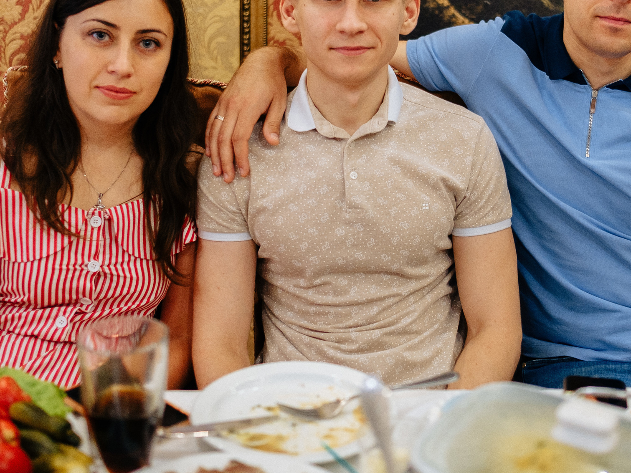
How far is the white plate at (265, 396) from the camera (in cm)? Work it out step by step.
Edges: (190, 418), (366, 418)
True span ≈ 20.2 cm
Apparent span = 366 - 190 = 176 px
Focal length ≈ 1040 px
Depth = focal length × true span / apparent span = 1040 × 20.2 / 176 = 119.4 cm
